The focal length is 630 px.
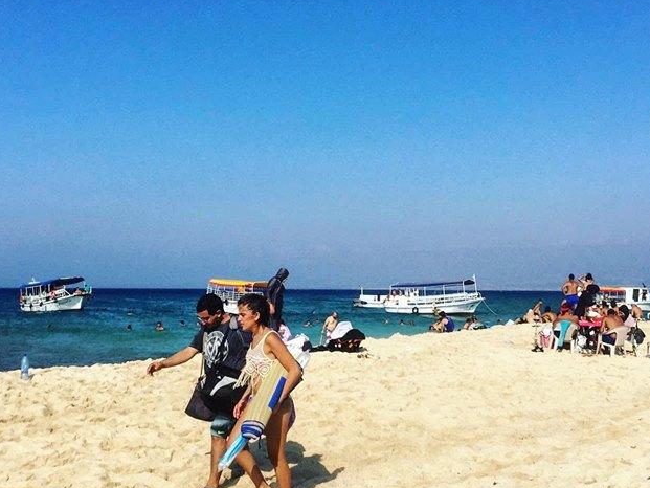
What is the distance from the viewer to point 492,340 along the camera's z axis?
58.1 feet

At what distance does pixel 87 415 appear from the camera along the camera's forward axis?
27.8 ft

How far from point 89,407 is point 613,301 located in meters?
52.3

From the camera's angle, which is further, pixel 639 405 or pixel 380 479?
pixel 639 405

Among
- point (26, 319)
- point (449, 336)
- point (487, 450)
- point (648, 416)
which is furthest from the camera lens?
point (26, 319)

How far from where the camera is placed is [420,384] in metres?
10.1

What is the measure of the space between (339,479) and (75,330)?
3358 cm

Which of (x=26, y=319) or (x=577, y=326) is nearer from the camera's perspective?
(x=577, y=326)

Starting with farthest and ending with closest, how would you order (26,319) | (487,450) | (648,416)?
1. (26,319)
2. (648,416)
3. (487,450)

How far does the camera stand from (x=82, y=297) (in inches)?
2378

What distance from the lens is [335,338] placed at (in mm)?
14115

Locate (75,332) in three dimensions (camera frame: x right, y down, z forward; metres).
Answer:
(-13.74, 4.92, 34.97)

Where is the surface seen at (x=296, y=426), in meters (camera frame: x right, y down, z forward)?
(-0.35, 2.31, 7.96)

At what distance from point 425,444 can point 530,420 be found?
194cm

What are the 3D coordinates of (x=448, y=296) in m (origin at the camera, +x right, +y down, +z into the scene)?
(11.29, 4.88, 57.55)

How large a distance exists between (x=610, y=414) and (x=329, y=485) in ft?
15.6

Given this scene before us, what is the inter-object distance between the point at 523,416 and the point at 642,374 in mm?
4431

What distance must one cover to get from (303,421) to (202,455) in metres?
1.67

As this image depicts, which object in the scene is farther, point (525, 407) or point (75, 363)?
point (75, 363)

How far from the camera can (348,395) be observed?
930 centimetres

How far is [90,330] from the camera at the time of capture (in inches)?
1413

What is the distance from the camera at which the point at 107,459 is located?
6.68 meters

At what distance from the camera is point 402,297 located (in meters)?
58.5
